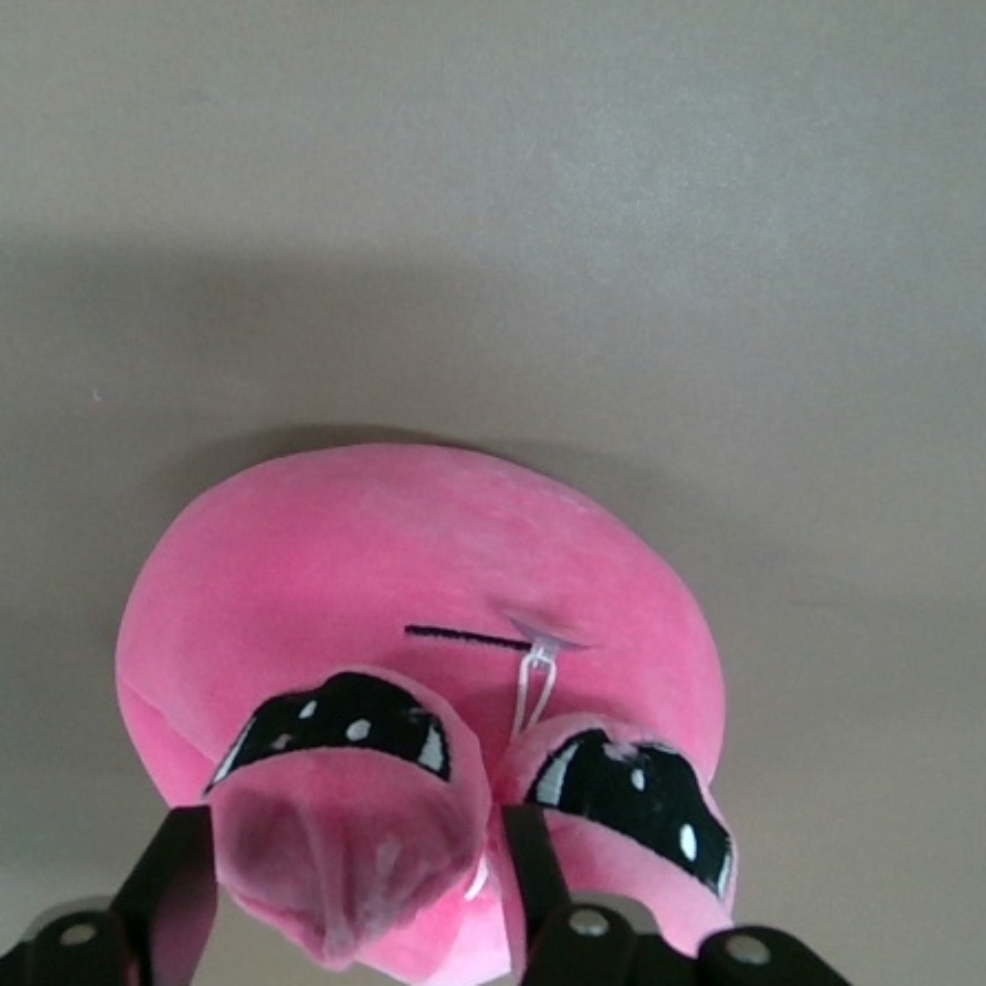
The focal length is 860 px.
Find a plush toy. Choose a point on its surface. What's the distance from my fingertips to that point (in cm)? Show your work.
Where the fingertips would meet: at (355, 845), depth ≈ 16.4 cm
Plush toy: at (385, 642), depth ≈ 20.4 cm
Ahead = object depth - fingertip depth = 20.4 - 16.4 = 4.0 cm
Right of the fingertips ≈ 0.5 cm
Down from the fingertips ≈ -3.4 cm
Distance = sqrt(ahead^2 + right^2 + down^2) = sqrt(4.0^2 + 0.5^2 + (-3.4)^2) = 5.3 cm
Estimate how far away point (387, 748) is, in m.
0.16
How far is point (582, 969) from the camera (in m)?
0.10
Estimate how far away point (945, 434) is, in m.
0.30
